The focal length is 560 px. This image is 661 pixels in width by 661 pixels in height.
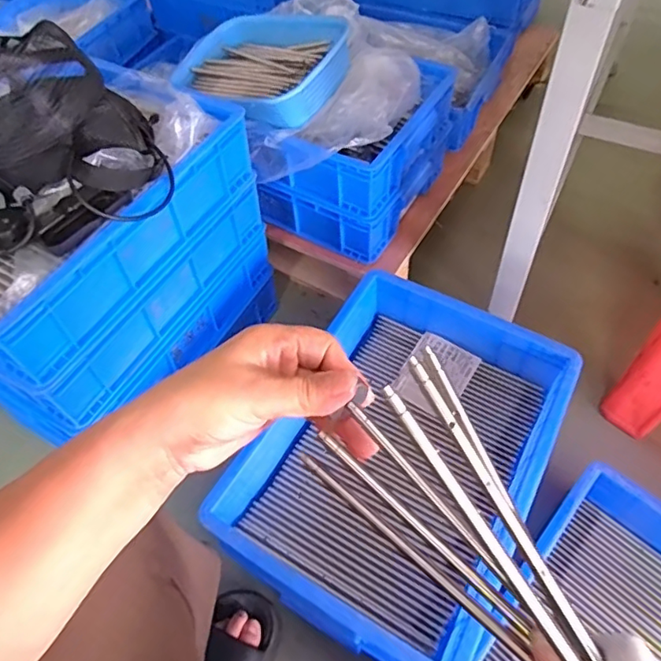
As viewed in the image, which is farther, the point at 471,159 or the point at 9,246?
the point at 471,159

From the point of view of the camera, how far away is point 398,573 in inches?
26.02

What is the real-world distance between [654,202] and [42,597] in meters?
1.313

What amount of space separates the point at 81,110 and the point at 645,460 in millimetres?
896

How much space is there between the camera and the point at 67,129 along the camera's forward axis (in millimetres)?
581

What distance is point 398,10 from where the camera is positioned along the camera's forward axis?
1.148m

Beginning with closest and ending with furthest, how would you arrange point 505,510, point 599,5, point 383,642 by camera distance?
point 505,510 → point 599,5 → point 383,642

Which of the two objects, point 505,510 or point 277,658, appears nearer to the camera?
point 505,510

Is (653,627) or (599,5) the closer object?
(599,5)

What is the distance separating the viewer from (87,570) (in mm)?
328

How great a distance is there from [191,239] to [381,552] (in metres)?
0.445

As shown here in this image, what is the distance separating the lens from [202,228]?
2.374 ft

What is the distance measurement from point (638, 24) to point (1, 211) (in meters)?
1.617

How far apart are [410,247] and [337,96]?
27.7 cm

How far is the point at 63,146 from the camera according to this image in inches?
22.99

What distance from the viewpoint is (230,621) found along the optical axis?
0.690m

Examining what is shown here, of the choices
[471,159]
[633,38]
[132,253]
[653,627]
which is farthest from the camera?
[633,38]

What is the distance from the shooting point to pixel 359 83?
0.801 meters

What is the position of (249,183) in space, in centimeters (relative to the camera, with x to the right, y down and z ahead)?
(-11.2, -20.4, 76.5)

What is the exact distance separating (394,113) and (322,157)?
0.465ft

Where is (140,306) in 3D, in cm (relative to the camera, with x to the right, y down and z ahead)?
(-23.3, -3.1, 69.0)

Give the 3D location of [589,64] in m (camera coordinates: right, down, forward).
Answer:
(0.252, -0.258, 0.522)

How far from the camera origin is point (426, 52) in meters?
1.024
